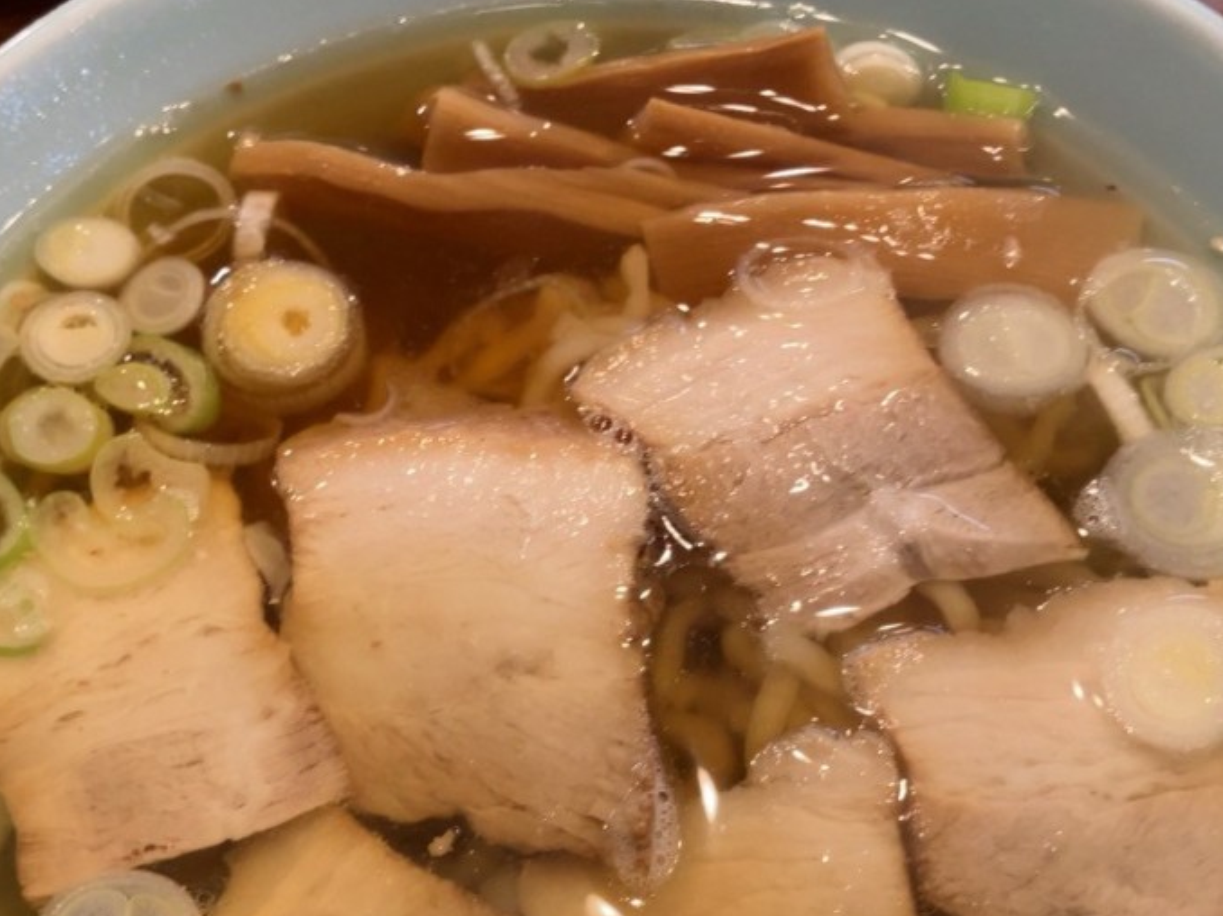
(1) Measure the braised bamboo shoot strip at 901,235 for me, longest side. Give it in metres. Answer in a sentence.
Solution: The estimate for the length of the braised bamboo shoot strip at 901,235 is 0.059 metres.
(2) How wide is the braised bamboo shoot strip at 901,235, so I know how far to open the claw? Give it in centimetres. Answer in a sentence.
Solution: To grasp the braised bamboo shoot strip at 901,235, the gripper must open about 1.3 centimetres.
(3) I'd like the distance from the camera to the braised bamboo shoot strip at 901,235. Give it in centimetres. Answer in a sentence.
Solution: The z-distance from the camera to the braised bamboo shoot strip at 901,235 is 27.4 centimetres.
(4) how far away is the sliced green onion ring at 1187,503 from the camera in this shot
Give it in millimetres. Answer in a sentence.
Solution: In this image, the depth of the sliced green onion ring at 1187,503 is roughly 259 millimetres.
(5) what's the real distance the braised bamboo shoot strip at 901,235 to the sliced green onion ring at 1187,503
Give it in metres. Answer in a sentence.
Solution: The Euclidean distance from the braised bamboo shoot strip at 901,235 to the sliced green onion ring at 1187,503 measures 0.048 metres.
